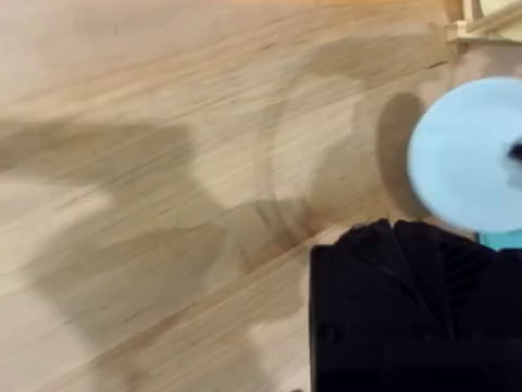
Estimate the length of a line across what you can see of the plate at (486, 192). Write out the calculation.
Physical size ~ 11.2 cm
Edge pixels: (484, 232), (499, 77)
Size in pixels = sqrt((499 - 484)**2 + (232 - 77)**2) = 156 px
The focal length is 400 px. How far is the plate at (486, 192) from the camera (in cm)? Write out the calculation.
Distance = focal length * physical size / size in pixels = 400 * 11.2 / 156 = 28.7 cm
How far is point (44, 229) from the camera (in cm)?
23.0
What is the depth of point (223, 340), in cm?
28.3
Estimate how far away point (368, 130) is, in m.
0.34
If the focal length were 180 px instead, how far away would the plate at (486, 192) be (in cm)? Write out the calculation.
Distance = focal length * physical size / size in pixels = 180 * 11.2 / 156 = 12.9 cm
